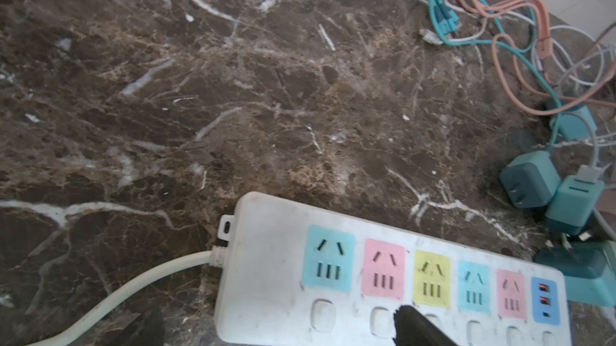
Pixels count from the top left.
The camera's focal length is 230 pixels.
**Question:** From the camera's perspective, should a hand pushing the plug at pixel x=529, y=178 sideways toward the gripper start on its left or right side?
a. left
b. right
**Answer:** b

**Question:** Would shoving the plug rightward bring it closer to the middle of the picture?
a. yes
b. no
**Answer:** b

